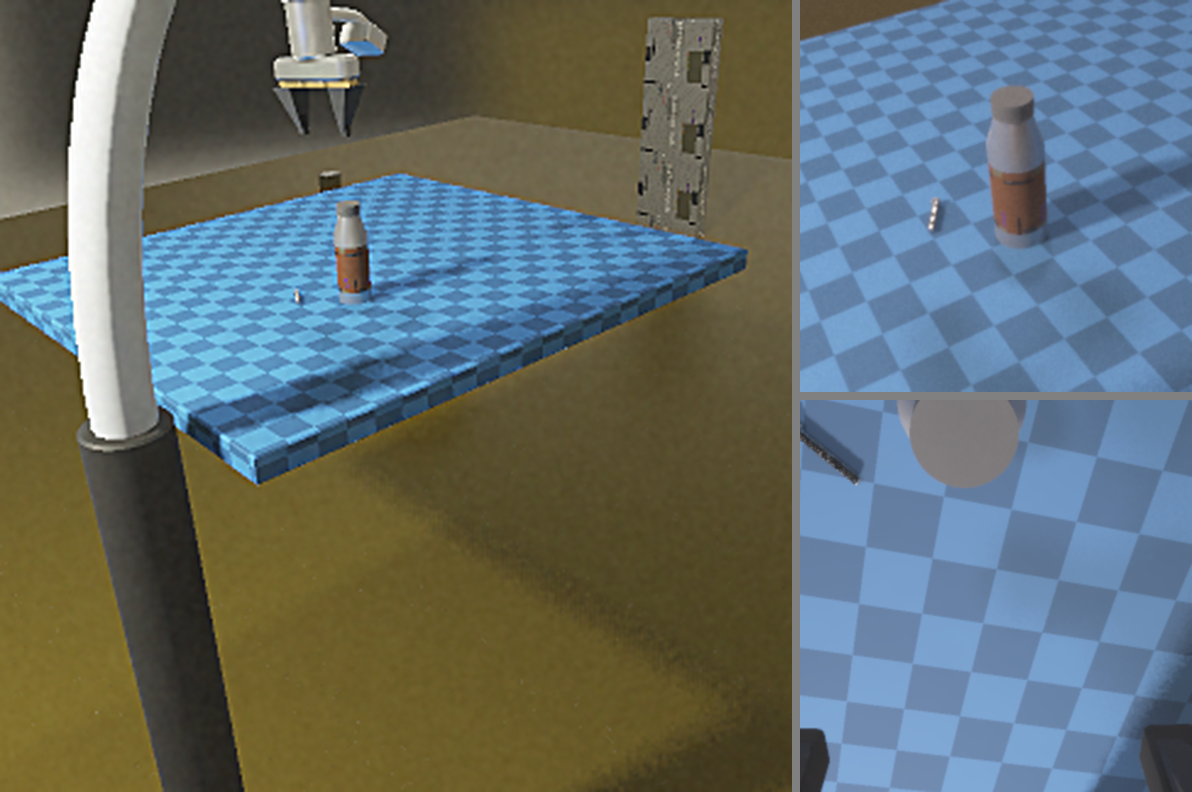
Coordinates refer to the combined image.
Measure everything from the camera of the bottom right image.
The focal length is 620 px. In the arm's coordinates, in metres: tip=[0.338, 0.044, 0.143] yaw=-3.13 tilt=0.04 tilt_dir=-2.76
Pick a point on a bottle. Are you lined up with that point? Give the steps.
Bottle: pixel (962, 413)
Going straight down, the gripper lands at: (964, 430)
Gap right in the image ≈ -0.002 m
Gap up in the image ≈ 0.037 m
Image right, in the arm's axes = (cos(yaw), sin(yaw)) = (cos(-3.13), sin(-3.13)) = (-1.000, -0.012)
Image up, in the arm's axes = (-sin(yaw), cos(yaw)) = (0.012, -1.000)
Move = gap right · image right + gap up · image up = -0.002 · (-1.000, -0.012) + 0.037 · (0.012, -1.000) = (0.002, -0.037) m
New position = tip + move = (0.338, 0.044) + (0.002, -0.037) = (0.340, 0.007) m
Distance to move = √(0.002² + (-0.037)²) = 0.037 m
Lined up (within 0.02 m)? 0.037 ≥ 0.02, so no
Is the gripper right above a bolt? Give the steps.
Bolt: pixel (820, 452)
Going straight down, the gripper lands at: (964, 430)
Gap right in the image ≈ -0.067 m
Gap up in the image ≈ -0.008 m
Image right, in the arm's axes = (cos(yaw), sin(yaw)) = (cos(-3.13), sin(-3.13)) = (-1.000, -0.012)
Image up, in the arm's axes = (-sin(yaw), cos(yaw)) = (0.012, -1.000)
Move = gap right · image right + gap up · image up = -0.067 · (-1.000, -0.012) + (-0.008) · (0.012, -1.000) = (0.067, 0.009) m
New position = tip + move = (0.338, 0.044) + (0.067, 0.009) = (0.405, 0.053) m
Distance to move = √(0.067² + 0.009²) = 0.068 m
Lined up (within 0.02 m)? 0.068 ≥ 0.02, so no
